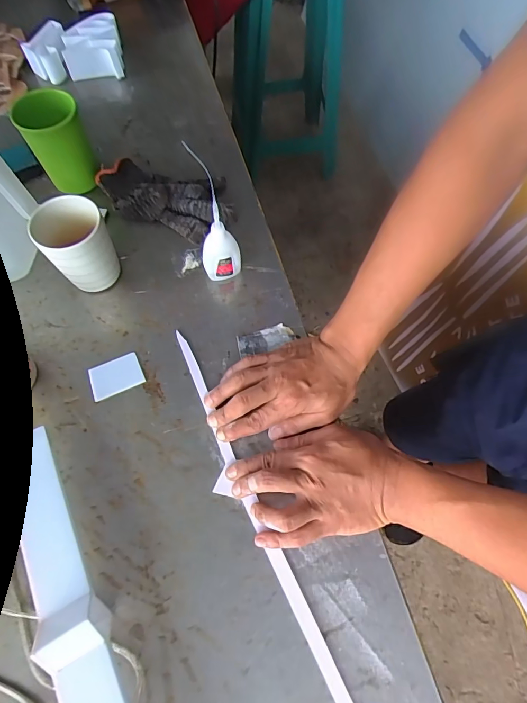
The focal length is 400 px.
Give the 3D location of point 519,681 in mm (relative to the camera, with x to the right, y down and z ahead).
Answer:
(608, 782, 944)

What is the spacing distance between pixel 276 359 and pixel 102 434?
19.8cm

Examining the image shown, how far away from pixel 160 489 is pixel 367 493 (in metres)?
0.197

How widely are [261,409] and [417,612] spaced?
0.952 metres

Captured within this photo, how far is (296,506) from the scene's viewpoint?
348mm

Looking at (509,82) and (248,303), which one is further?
(248,303)

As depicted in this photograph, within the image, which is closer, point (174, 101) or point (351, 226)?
point (174, 101)

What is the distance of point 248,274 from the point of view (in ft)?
1.630

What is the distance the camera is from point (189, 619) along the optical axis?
13.64 inches

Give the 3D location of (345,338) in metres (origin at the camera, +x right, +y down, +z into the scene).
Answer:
(0.082, -0.013, 0.399)

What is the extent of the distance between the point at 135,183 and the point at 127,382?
0.285 metres

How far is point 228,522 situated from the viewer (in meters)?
0.378

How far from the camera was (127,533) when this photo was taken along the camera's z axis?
1.226 ft

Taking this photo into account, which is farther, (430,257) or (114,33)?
(114,33)

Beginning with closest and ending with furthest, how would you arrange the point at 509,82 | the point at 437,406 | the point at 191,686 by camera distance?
the point at 509,82 < the point at 191,686 < the point at 437,406

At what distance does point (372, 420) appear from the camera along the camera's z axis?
1215mm

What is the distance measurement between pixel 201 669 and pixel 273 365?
27.0 centimetres

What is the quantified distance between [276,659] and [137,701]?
117mm

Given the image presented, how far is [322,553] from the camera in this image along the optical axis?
0.367 metres

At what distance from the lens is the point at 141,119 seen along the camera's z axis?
603 millimetres

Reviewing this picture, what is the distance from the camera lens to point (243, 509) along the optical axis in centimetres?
38.1

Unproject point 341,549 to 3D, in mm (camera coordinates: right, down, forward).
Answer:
(72, 182, 367)

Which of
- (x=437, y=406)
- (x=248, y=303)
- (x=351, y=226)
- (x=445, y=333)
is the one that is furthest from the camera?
(x=351, y=226)
